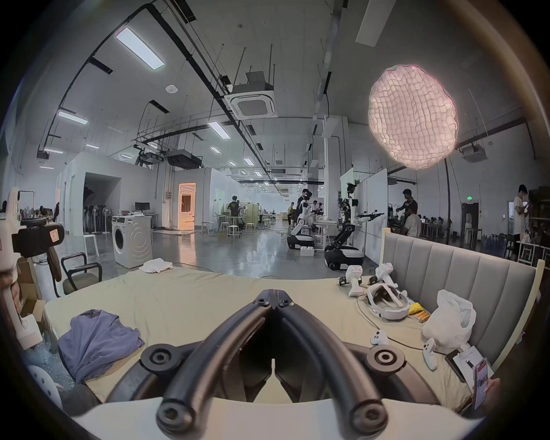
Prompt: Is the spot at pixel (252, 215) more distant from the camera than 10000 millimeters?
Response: Nope

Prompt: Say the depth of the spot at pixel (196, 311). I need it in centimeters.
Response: The spot at pixel (196, 311) sits about 63.8 centimeters away.

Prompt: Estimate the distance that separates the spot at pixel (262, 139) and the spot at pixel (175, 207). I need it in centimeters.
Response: Roughly 538.8 centimeters.

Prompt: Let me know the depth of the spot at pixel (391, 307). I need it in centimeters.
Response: About 56.3 centimeters.

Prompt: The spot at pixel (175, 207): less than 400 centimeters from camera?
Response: Nope

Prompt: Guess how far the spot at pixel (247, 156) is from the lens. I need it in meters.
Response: Close to 7.398 meters.

